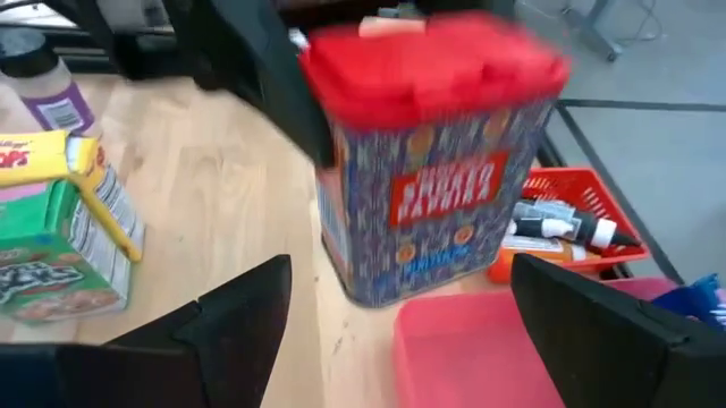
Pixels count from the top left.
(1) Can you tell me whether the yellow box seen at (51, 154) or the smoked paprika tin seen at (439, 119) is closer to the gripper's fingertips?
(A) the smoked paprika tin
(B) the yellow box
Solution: (A) the smoked paprika tin
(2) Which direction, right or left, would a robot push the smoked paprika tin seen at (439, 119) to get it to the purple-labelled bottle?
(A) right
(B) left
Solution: (B) left
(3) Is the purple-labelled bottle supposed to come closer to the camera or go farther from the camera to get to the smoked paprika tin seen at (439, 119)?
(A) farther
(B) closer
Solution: (B) closer
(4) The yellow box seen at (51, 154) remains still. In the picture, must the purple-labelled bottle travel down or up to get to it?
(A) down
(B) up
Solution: (A) down
